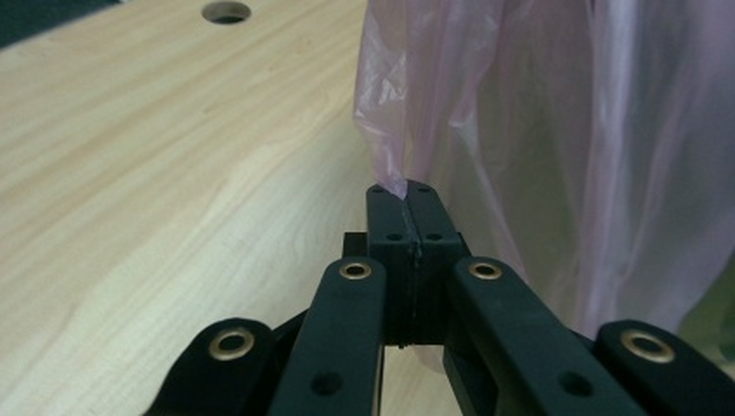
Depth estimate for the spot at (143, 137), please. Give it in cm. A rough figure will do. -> About 28 centimeters
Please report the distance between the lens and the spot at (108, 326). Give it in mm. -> About 200 millimeters
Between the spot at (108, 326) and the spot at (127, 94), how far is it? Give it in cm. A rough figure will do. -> About 20 centimeters
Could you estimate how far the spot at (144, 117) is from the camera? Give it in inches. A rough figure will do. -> About 11 inches
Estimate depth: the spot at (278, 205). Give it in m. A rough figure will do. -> About 0.26 meters
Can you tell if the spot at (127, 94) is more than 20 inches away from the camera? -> No
